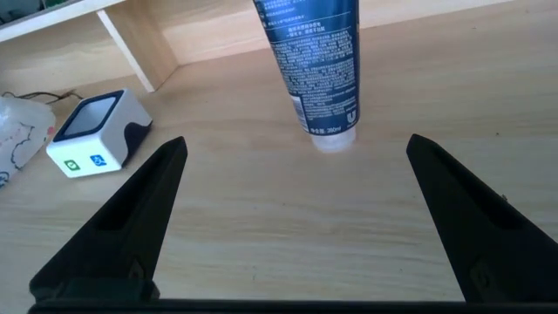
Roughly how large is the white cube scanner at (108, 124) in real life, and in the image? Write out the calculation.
Physical size ≈ 14.1 cm
Edges: (69, 176), (132, 94)
Size in pixels = √((132 − 69)² + (176 − 94)²) = 103 px
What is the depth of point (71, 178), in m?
0.411
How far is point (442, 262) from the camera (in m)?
0.187
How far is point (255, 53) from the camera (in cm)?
53.8
